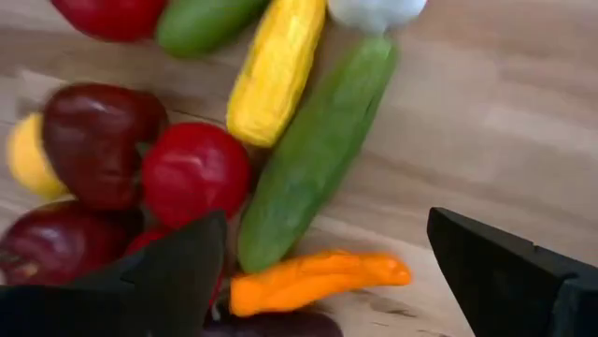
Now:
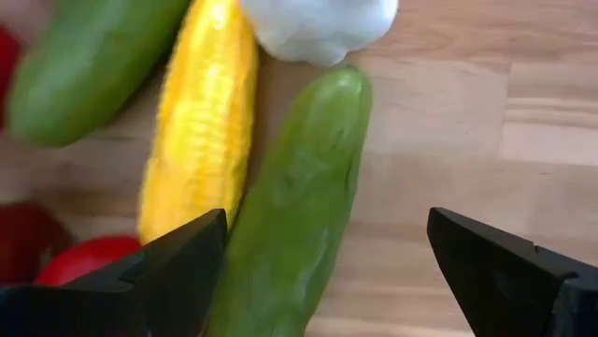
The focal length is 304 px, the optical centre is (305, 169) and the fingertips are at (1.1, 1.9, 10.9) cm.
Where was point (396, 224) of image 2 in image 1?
[396, 160]
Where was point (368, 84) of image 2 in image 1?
[393, 49]
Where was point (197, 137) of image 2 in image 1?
[276, 63]
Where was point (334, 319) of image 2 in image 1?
[335, 220]
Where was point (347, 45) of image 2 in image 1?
[388, 19]
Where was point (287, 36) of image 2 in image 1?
[349, 6]
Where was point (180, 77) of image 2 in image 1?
[272, 22]
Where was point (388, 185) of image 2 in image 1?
[395, 130]
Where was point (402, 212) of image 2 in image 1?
[401, 152]
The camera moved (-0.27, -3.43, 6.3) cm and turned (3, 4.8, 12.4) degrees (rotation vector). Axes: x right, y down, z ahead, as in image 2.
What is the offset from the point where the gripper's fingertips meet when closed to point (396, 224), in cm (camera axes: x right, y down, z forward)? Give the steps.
Same point in image 1: (396, 160)
Lens distortion: small
With the camera's turn undone = (396, 160) rotated by (-3, -4.8, -12.4) degrees = (367, 160)
Disparity in y = 160 - 224 = -64 px
Pixels from centre = 160 - 169 = -9 px
Depth = (focal length * move down - pixels from centre * move ahead) / disparity = (304 * (-3.43) - (-9) * 6.3) / (-64) = (-1042.72 - (-56.7)) / (-64) = -986.02 / (-64) = 15.4 cm
Right of the camera = (x - centre x) * depth / focal length = (396 - 305) * 15.4 / 304 = 4.6 cm
Down from the camera = (y - centre y) * depth / focal length = (224 - 169) * 15.4 / 304 = 2.8 cm
Offset = (right, down, depth) - fingertips = (4.6, 2.8, 15.4) - (1.1, 1.9, 10.9) = (3.5, 0.9, 4.5) cm
Between the fingers? no
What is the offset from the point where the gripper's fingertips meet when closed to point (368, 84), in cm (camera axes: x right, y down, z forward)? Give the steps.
Same point in image 1: (393, 49)
Lens distortion: small
With the camera's turn undone = (393, 49) rotated by (-3, -4.8, -12.4) degrees = (340, 56)
Disparity in x = 340 - 368 = -28 px
Pixels from centre = 340 - 305 = 35 px
Depth = (focal length * move right - pixels from centre * move ahead) / disparity = (304 * (-0.27) - 35 * 6.3) / (-28) = (-82.08 - 220.5) / (-28) = -302.58 / (-28) = 10.8 cm
Right of the camera = (x - centre x) * depth / focal length = (368 - 305) * 10.8 / 304 = 2.2 cm
Down from the camera = (y - centre y) * depth / focal length = (84 - 169) * 10.8 / 304 = -3.0 cm
Offset = (right, down, depth) - fingertips = (2.2, -3.0, 10.8) - (1.1, 1.9, 10.9) = (1.1, -4.9, -0.1) cm
Between the fingers? no
